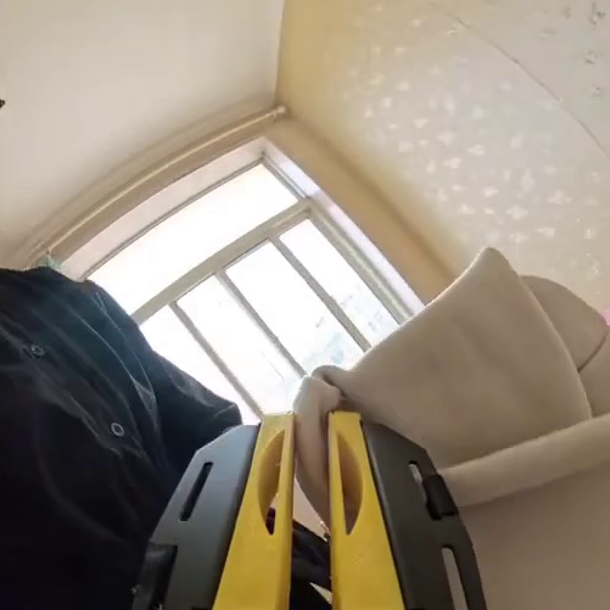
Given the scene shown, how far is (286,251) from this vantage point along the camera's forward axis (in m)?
2.66

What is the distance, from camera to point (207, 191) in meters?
2.76

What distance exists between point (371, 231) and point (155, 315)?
1.67m

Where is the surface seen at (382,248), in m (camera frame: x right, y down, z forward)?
(0.543, -0.413, 2.443)

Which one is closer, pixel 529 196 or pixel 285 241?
pixel 529 196

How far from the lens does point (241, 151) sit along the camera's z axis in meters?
2.72

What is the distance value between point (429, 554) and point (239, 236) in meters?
2.74

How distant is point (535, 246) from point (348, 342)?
1399 mm

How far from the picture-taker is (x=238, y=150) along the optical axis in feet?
8.80

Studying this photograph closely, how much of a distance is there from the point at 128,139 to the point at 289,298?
5.536 ft

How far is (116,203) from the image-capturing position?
2.40m

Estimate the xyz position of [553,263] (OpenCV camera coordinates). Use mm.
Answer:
(1354, -331, 1651)

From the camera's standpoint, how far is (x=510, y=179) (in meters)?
1.62

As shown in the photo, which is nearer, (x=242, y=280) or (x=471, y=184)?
(x=471, y=184)

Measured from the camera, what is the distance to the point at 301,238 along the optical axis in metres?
2.74

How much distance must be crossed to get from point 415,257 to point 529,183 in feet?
3.33

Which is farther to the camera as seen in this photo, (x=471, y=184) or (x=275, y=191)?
(x=275, y=191)

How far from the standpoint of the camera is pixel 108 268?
8.253ft

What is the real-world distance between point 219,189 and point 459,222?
1.84 metres

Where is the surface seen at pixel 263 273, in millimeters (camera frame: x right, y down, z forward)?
(-308, -243, 2609)

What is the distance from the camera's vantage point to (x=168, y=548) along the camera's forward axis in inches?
2.30
